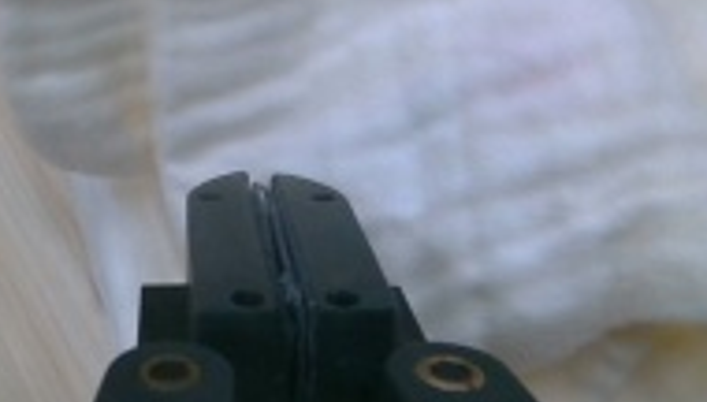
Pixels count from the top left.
The cloth @ <440, 65> — depth? Roughly is fine. Tell me briefly.

Along the camera's viewing axis, the cloth @ <440, 65> is 12 centimeters out.

Pixel <604, 210> — depth? Roughly is fine. Tell me briefly.

Along the camera's viewing axis, pixel <604, 210> is 10 centimeters out.

Pixel <329, 366> — depth? Roughly is fine. Tell me briefly.

Along the camera's viewing axis, pixel <329, 366> is 8 centimeters out.

Pixel <161, 13> — depth? Roughly is fine. Tell me briefly.

Along the camera's viewing axis, pixel <161, 13> is 14 centimeters out.

Pixel <258, 269> — depth? Roughly is fine. Tell me briefly.

Along the camera's viewing axis, pixel <258, 269> is 8 centimeters out.

Pixel <493, 329> — depth? Roughly is fine. Tell me briefly.

Along the camera's viewing axis, pixel <493, 329> is 10 centimeters out.

Depth reading at pixel <641, 202>? Roughly is fine. Tell me briefly.

Along the camera's viewing axis, pixel <641, 202> is 10 centimeters out.

Depth of pixel <563, 31> from the viewer? Roughly is fine. Tell me briefly.

Measured from the camera, pixel <563, 31> is 11 centimeters away.

